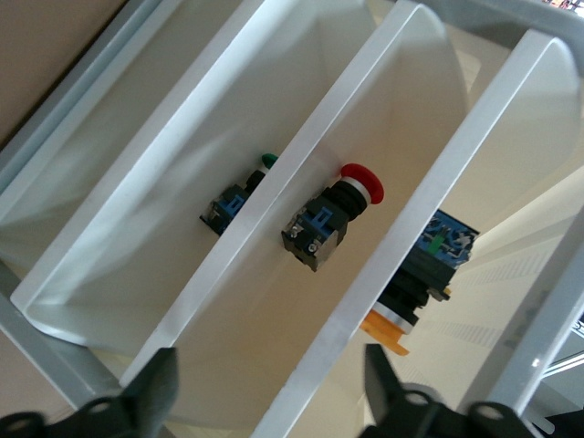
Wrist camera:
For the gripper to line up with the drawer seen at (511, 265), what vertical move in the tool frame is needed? Moving 33 mm up aligns it.
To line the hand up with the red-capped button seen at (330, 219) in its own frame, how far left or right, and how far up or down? It's 34 mm right and 58 mm up in the gripper's frame.
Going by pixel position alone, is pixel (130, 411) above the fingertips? Nope.
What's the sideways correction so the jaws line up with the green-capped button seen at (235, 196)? 35 mm left, more or less.
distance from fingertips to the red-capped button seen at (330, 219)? 104 mm from the fingertips.
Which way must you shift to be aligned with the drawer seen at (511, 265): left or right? Going by the photo, right.
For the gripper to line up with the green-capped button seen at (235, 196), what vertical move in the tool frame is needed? I'd say 73 mm up.
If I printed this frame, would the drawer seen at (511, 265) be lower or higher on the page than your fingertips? The drawer seen at (511, 265) is higher in the frame.
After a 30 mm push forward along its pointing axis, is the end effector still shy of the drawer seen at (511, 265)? yep
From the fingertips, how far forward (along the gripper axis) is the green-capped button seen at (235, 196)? Close to 114 mm.
